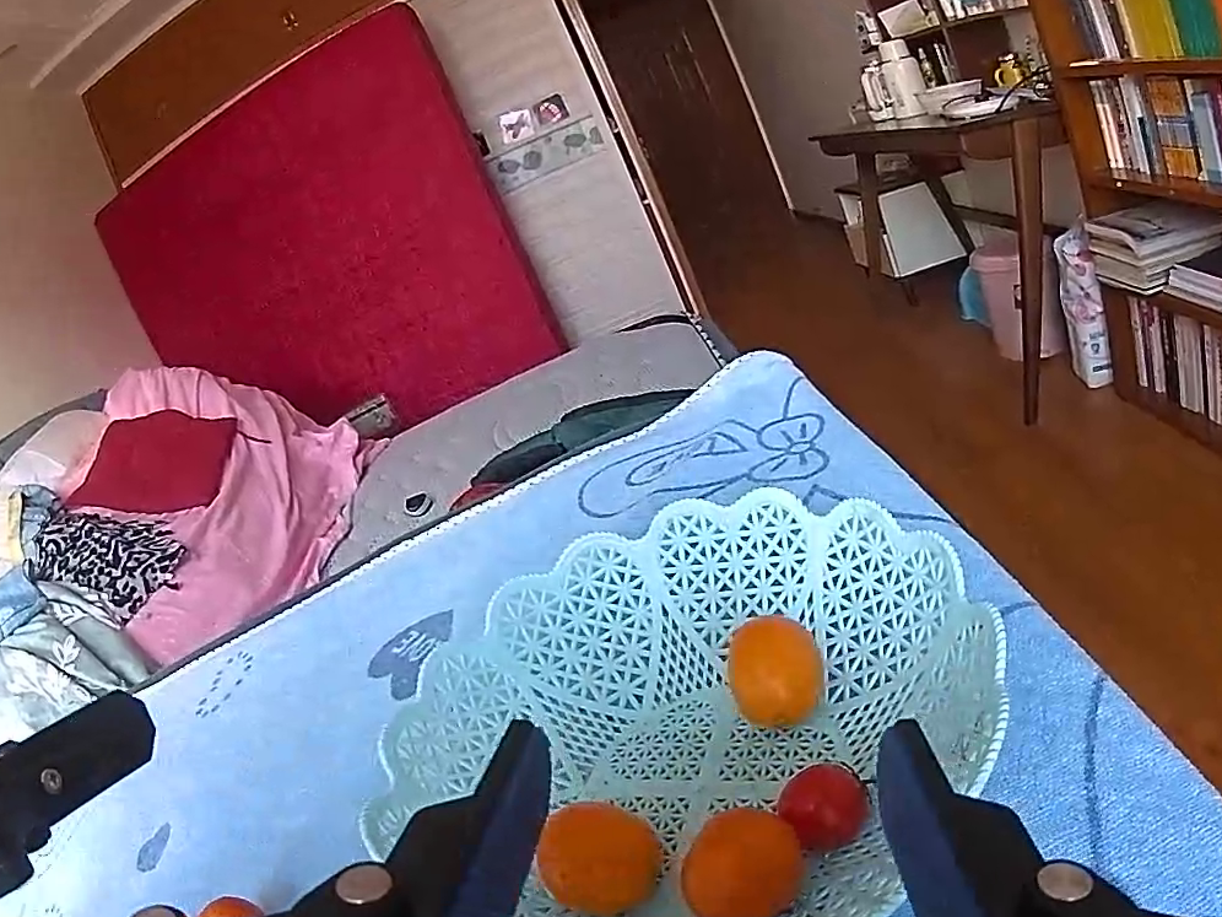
Q1. If a level laser beam moves upward across the image from its bottom, which of the small red tomato near (x=821, y=799) or the orange tomato near (x=773, y=656) does it cross first?
A1. the small red tomato

Q2. What sign is the small red tomato near (x=821, y=799)'s horizontal offset from centre if rightward counts as positive, negative or positive?
A2. positive

